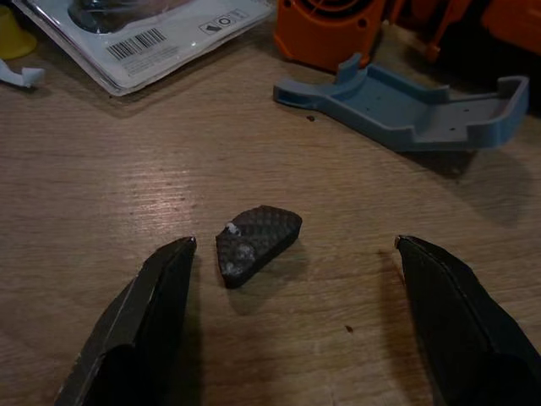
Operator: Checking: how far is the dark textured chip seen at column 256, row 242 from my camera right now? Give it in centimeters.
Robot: 10.2 centimeters
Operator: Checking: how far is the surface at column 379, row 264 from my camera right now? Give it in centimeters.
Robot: 11.4 centimeters
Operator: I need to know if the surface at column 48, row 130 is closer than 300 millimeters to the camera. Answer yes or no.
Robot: yes
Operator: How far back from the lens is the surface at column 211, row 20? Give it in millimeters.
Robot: 178 millimeters
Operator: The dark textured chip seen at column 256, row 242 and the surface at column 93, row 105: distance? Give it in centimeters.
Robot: 9.6 centimeters
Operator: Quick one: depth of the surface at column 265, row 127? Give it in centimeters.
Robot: 14.9 centimeters
